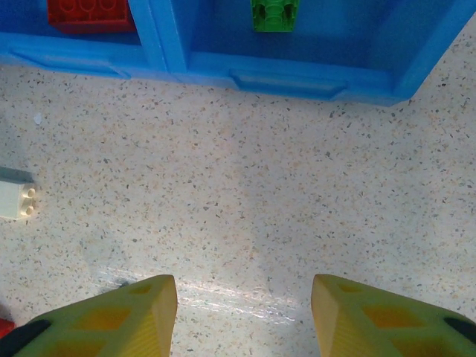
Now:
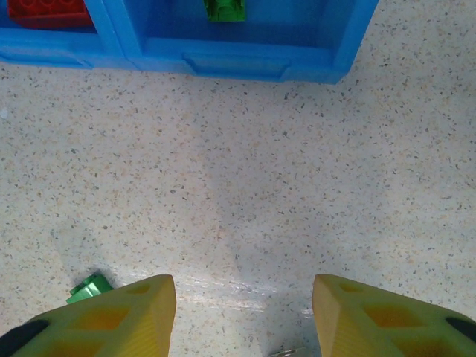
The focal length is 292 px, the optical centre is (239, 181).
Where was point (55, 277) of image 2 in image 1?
[83, 286]
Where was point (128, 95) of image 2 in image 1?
[164, 105]
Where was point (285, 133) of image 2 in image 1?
[328, 154]
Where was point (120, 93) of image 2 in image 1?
[155, 103]
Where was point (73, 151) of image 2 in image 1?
[105, 160]
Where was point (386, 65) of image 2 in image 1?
[444, 85]
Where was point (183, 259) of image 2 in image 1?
[213, 278]
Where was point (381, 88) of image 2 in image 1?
[437, 110]
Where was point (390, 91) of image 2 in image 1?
[446, 113]
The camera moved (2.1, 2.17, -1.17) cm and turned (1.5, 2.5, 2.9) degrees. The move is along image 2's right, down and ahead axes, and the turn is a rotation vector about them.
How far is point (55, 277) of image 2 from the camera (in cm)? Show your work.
In image 1: (83, 286)
Lens distortion: small
With the camera's turn undone = (83, 286) rotated by (-1.5, -2.5, -2.9) degrees = (70, 306)
Shift in y = 306 − 277 = 29 px
Pixels from centre = 306 − 181 = 125 px
Depth = (focal length × move down − pixels from centre × move ahead) / shift = (292 × 2.17 − 125 × (-1.17)) / 29 = (633.64 − (-146.25)) / 29 = 779.89 / 29 = 26.9 cm
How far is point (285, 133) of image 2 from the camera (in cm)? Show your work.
In image 1: (328, 154)
Lens distortion: small
With the camera's turn undone = (328, 154) rotated by (-1.5, -2.5, -2.9) degrees = (313, 158)
Shift in x = 313 − 285 = 28 px
Pixels from centre = 313 − 239 = 74 px
Depth = (focal length × move right − pixels from centre × move ahead) / shift = (292 × 2.1 − 74 × (-1.17)) / 28 = (613.2 − (-86.58)) / 28 = 699.78 / 28 = 25.0 cm
